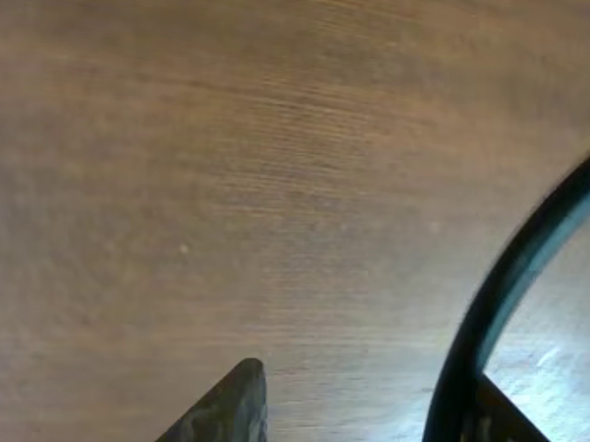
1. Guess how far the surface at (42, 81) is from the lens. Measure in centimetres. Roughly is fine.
21 centimetres
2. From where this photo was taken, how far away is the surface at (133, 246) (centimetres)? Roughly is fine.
23 centimetres
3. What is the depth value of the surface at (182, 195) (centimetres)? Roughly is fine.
23 centimetres
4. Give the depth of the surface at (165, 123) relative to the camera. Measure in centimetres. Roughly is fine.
22 centimetres
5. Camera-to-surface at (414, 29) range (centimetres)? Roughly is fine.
24 centimetres
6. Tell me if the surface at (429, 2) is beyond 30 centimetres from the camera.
Nope
